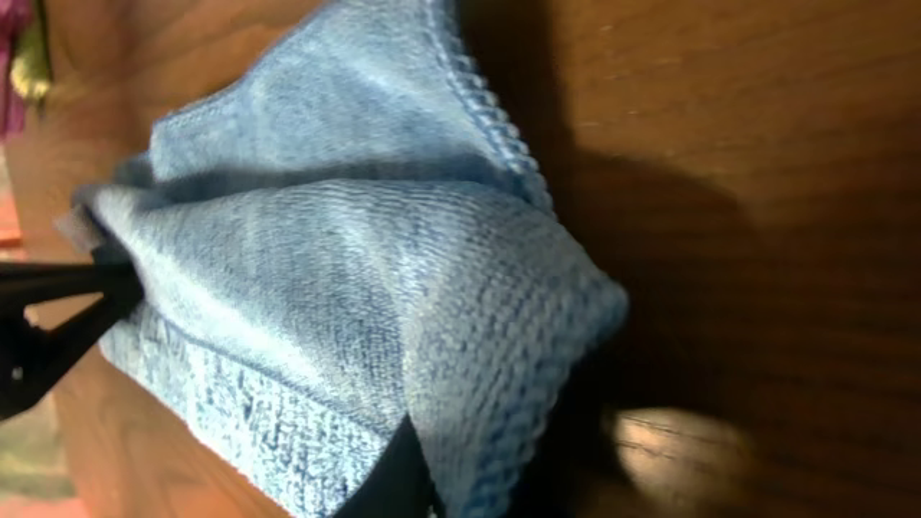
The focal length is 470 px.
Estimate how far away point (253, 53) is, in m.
0.140
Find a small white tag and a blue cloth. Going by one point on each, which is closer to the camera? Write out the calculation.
Small white tag: at (75, 225), depth ≈ 23.3 cm
Blue cloth: at (376, 287), depth ≈ 9.6 cm
Compare the depths: 9.6 < 23.3
Closer to the camera: blue cloth
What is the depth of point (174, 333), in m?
0.201
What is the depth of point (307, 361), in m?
0.118
